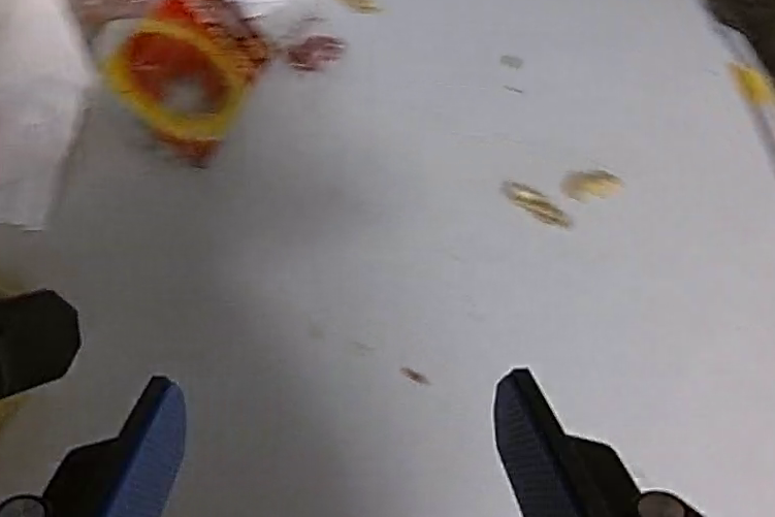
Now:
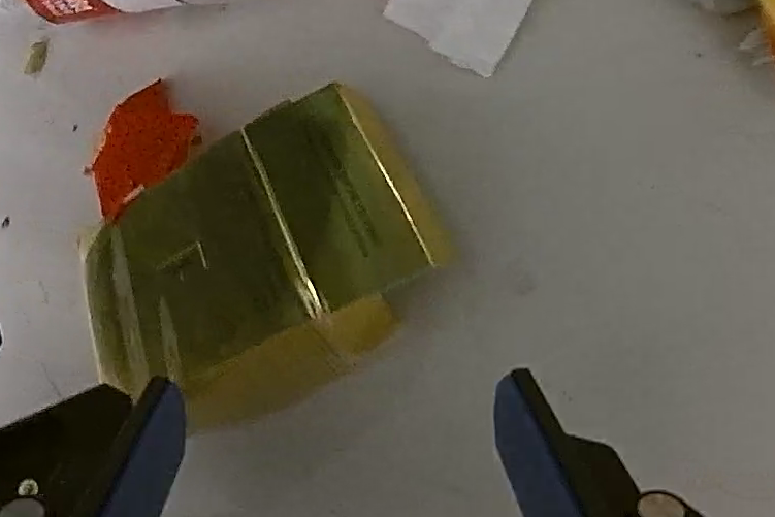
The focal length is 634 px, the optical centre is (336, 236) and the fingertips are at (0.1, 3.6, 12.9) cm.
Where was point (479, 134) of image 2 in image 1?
[45, 260]
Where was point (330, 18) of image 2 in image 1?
out of view
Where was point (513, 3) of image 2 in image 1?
[46, 184]
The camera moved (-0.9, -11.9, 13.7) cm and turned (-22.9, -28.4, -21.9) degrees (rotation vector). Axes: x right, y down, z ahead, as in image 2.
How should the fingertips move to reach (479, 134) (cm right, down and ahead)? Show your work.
Same point in image 1: (45, 260)
Lens distortion: significant, but it mostly cancels in the depth
Corrected for the turn = (45, 260) rotated by (22.9, 28.4, 21.9) degrees = (426, -46)
Disparity in y = -46 - 134 = -180 px
Pixels from centre = -46 - 236 = -282 px
Depth = (focal length * move down - pixels from centre * move ahead) / disparity = (634 * (-11.9) - (-282) * 13.7) / (-180) = (-7544.6 - (-3863.4)) / (-180) = -3681.2 / (-180) = 20.5 cm
Right of the camera ~ 4.7 cm
Down from the camera ~ -3.4 cm
From the fingertips = (right, down, depth) - fingertips = (4.7, -3.4, 20.5) - (0.1, 3.6, 12.9) = (4.6, -7.0, 7.6) cm
Between the fingers? no
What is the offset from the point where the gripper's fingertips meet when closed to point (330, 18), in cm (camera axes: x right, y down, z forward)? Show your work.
Same point in image 1: out of view, so can't triangulate
Estimated depth ~ 23.8 cm
Right of the camera ~ -0.2 cm
Down from the camera ~ -8.6 cm
From the fingertips = (right, down, depth) - fingertips = (-0.2, -8.6, 23.8) - (0.1, 3.6, 12.9) = (-0.3, -12.2, 10.9) cm
Between the fingers? no
